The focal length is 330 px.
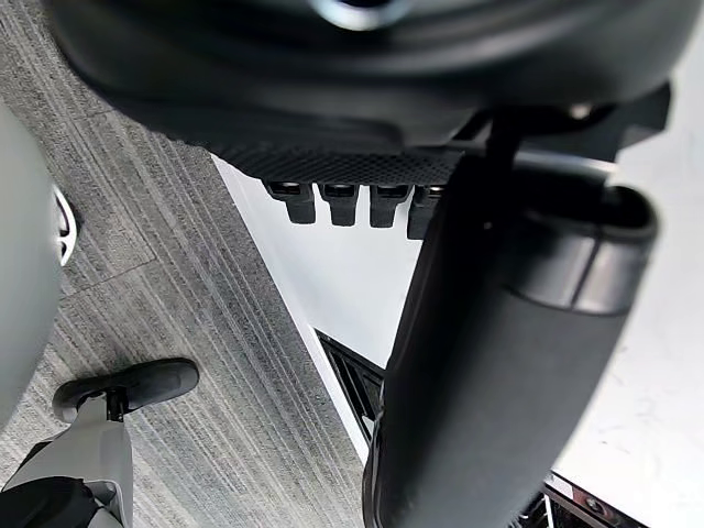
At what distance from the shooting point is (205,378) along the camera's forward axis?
593 millimetres

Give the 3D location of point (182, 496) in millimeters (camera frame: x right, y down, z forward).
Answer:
(-344, 403, 603)

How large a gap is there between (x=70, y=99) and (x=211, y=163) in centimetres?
19.2

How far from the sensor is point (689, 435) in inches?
5.13

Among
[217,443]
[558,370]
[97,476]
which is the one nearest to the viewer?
[558,370]

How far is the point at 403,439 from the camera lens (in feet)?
0.185

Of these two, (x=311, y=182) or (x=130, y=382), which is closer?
(x=311, y=182)

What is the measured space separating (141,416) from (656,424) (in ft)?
2.206

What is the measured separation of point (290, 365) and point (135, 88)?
67.8cm

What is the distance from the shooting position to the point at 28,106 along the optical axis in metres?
0.428

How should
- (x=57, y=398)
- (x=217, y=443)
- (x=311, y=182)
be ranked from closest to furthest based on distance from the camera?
(x=311, y=182)
(x=57, y=398)
(x=217, y=443)

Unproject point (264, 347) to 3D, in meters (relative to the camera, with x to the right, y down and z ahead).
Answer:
(-0.202, 0.132, 0.641)

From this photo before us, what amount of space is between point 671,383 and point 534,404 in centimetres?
12.8

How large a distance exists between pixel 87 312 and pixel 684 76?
26.10 inches

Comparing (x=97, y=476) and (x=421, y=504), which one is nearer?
(x=421, y=504)

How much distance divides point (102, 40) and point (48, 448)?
1.536ft

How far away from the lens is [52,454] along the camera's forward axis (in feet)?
1.055

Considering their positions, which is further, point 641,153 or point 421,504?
point 641,153

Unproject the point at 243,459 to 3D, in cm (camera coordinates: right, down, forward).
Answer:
(-24.8, 36.1, 65.5)

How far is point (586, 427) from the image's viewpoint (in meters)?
0.175

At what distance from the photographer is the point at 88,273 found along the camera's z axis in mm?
488

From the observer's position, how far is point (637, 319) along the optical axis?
0.126 meters

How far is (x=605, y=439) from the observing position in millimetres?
167
